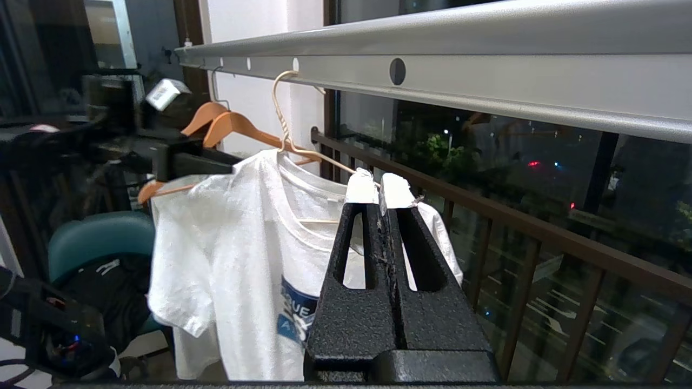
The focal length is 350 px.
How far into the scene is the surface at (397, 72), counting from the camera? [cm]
27.1 cm, roughly.

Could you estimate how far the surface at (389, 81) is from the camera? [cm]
I'd estimate 28.1 cm.

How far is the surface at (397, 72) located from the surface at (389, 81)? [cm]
I get 1.2 cm.

